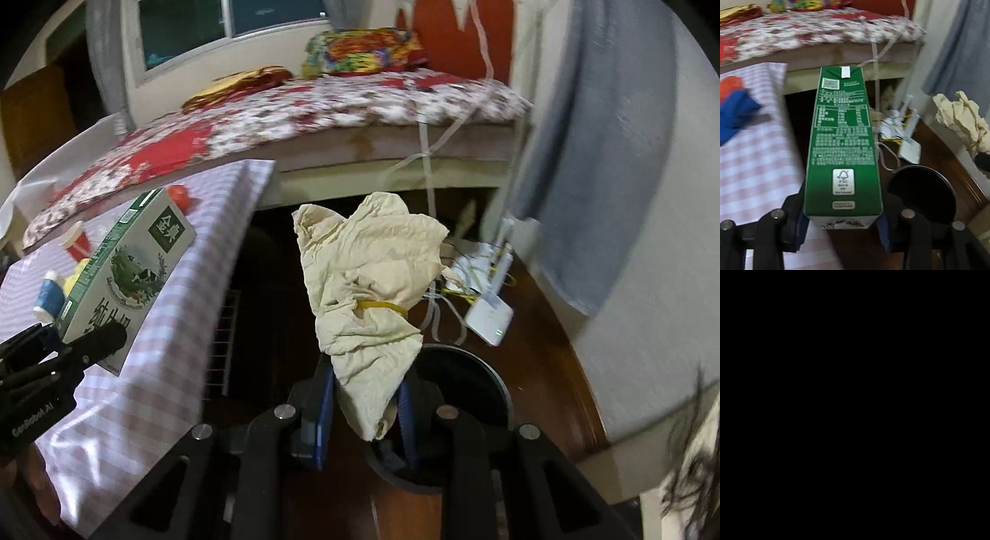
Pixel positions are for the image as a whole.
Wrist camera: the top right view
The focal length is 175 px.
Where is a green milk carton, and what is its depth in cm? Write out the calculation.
Position in the image: (842, 142)
Edge pixels: (808, 147), (875, 147)
Apparent size = 875 - 808 = 67 px
Physical size ≈ 3.7 cm
Distance from the camera = focal length * physical size / apparent size = 175 * 3.7 / 67 = 9.7 cm
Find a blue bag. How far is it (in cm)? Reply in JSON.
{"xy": [736, 116], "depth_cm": 23.9}
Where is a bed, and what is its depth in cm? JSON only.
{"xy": [790, 33], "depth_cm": 49.3}
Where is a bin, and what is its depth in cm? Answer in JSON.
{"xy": [927, 193], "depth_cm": 53.1}
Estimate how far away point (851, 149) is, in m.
0.095
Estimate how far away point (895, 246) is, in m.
0.063
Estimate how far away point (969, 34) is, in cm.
38.3
